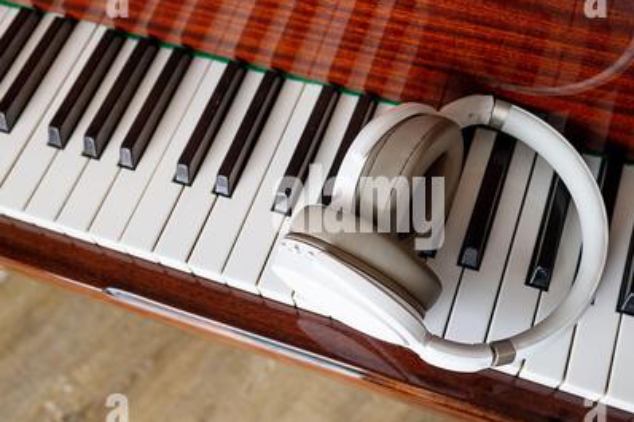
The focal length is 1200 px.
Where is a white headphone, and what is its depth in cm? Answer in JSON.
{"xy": [395, 271], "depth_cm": 56.5}
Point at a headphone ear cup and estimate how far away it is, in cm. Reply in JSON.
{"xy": [368, 253], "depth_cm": 55.9}
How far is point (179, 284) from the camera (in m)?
0.679
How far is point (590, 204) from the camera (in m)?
0.617
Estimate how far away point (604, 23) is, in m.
0.584
